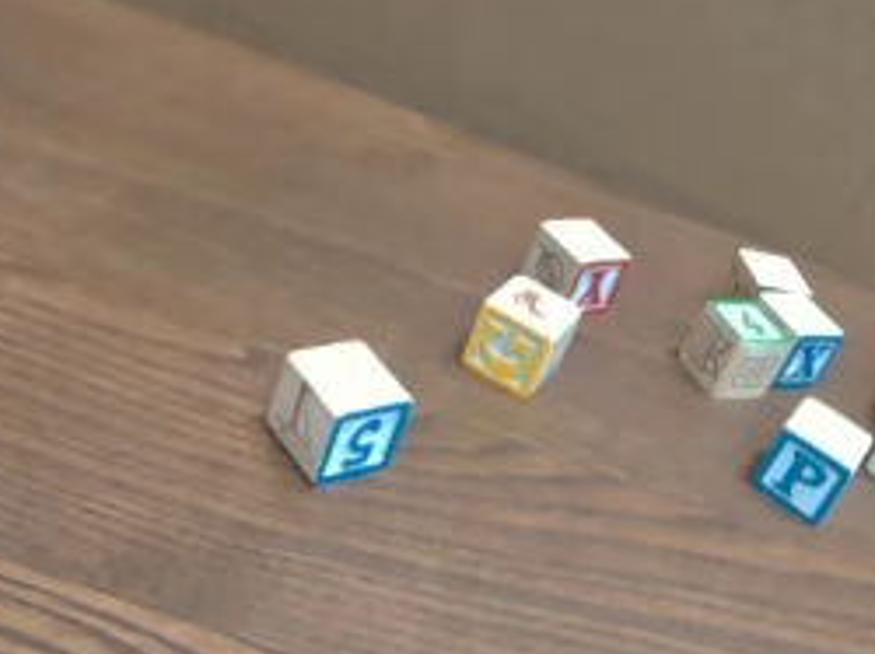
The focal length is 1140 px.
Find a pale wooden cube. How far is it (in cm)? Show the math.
Location: (341, 410)
Edges: (293, 355), (383, 467)
Size in pixels = sqrt((383 - 293)^2 + (467 - 355)^2) = 144 px
True size ≈ 4.6 cm
Distance = focal length * true size / size in pixels = 1140 * 4.6 / 144 = 36.4 cm
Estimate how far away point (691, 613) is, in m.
0.36
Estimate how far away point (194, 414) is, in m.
0.36
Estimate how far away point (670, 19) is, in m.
0.59
